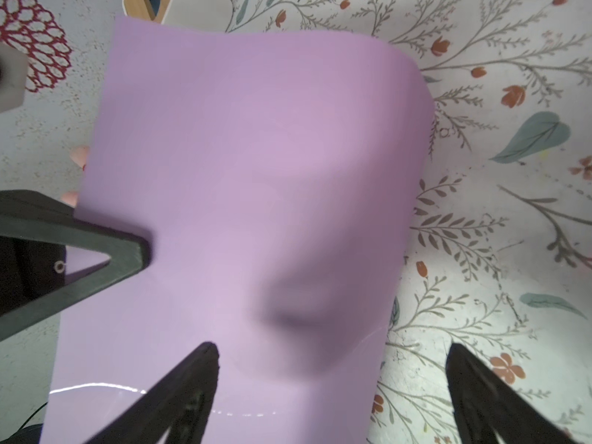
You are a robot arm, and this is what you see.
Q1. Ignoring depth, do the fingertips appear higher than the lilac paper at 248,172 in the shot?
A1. no

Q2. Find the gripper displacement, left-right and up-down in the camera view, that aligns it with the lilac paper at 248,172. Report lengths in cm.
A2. left 4.1 cm; up 5.2 cm

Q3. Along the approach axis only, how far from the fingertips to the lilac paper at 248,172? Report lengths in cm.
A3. 5.4 cm

